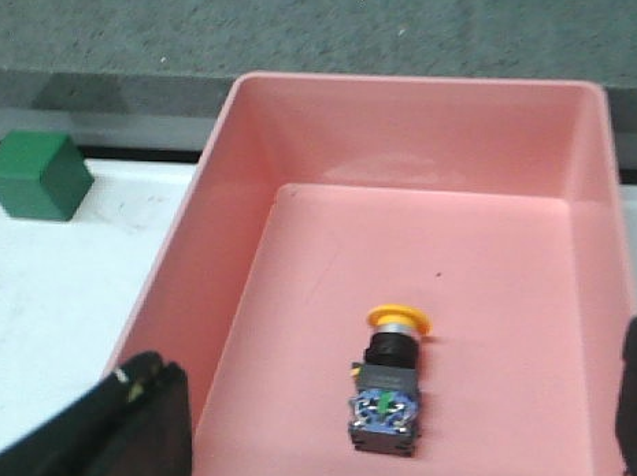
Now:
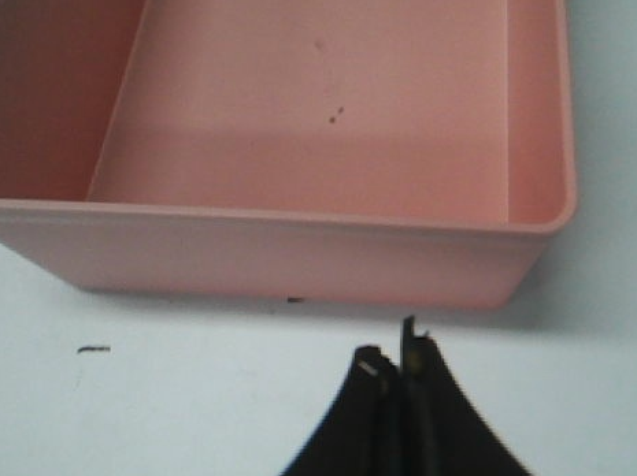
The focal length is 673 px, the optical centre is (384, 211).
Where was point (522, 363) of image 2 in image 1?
out of view
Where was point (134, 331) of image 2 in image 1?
out of view
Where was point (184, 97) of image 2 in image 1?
[264, 417]
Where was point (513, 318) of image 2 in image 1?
out of view
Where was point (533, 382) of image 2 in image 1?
out of view
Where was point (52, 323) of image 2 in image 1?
out of view
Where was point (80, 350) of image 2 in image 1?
out of view
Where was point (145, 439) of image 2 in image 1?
out of view
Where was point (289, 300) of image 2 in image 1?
out of view
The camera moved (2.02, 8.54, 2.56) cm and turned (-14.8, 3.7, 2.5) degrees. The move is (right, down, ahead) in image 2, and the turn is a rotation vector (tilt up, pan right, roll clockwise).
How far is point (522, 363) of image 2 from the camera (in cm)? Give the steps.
In image 1: out of view, so can't triangulate
Estimated depth: about 31.4 cm
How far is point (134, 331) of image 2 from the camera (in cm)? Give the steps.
In image 1: out of view, so can't triangulate
Estimated depth: about 32.8 cm
